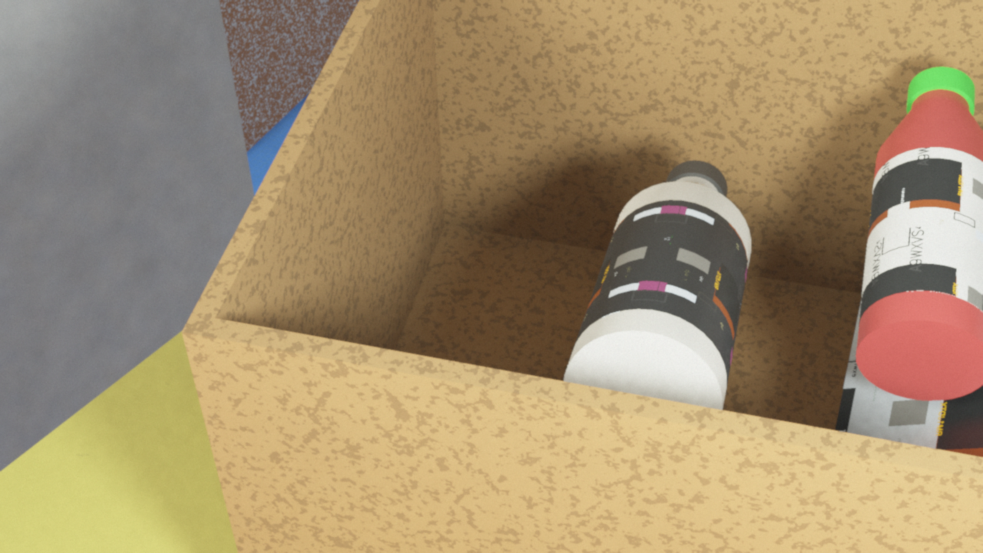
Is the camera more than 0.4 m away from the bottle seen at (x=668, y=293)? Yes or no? yes
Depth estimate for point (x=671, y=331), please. roughly 0.537 m
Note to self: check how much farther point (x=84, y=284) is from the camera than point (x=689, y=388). roughly 0.642 m
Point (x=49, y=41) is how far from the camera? roughly 1.045 m
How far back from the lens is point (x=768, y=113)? roughly 0.742 m
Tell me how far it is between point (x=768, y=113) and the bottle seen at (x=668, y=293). roughly 0.220 m
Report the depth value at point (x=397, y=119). roughly 0.715 m
